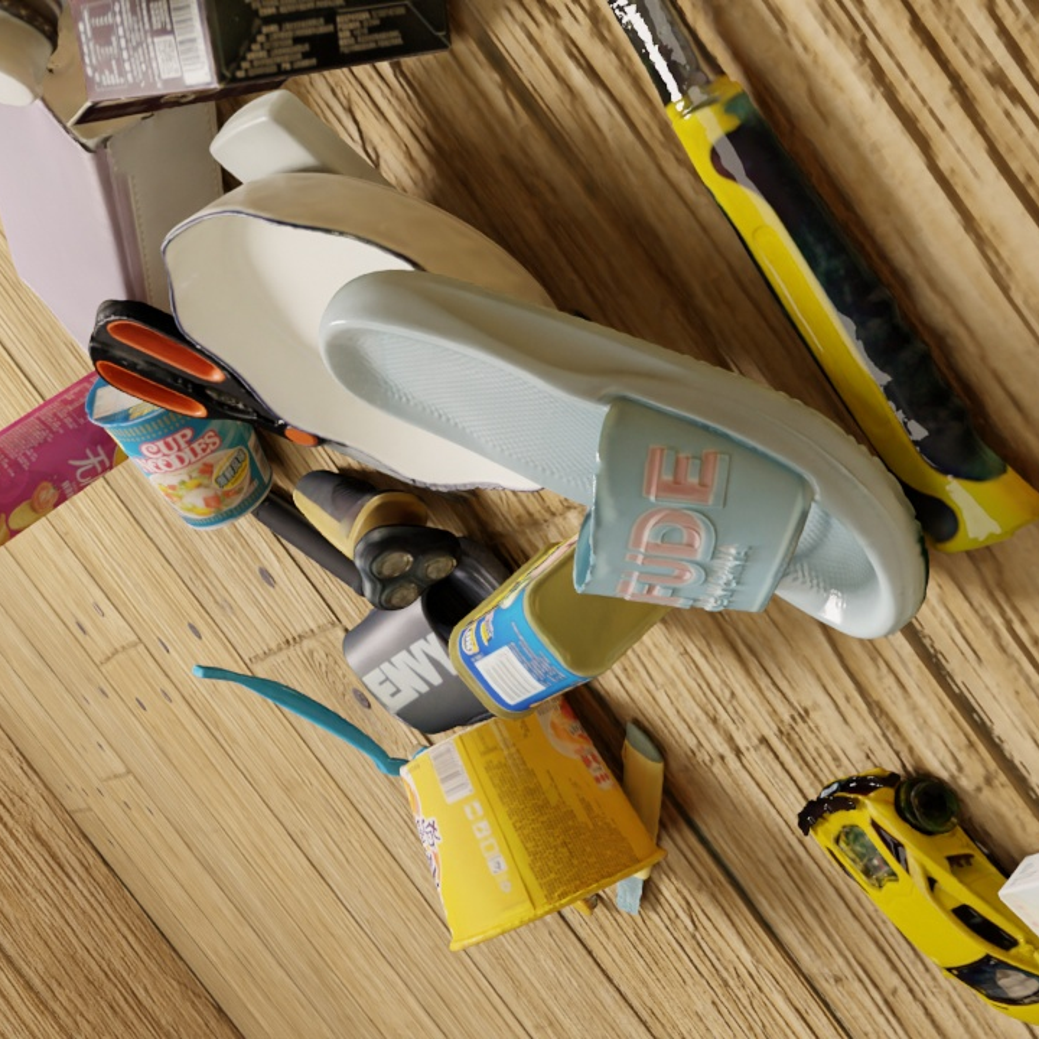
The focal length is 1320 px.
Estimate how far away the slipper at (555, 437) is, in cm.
49.0
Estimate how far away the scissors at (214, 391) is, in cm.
73.7
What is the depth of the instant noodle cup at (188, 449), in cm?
87.7
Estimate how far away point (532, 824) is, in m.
0.723
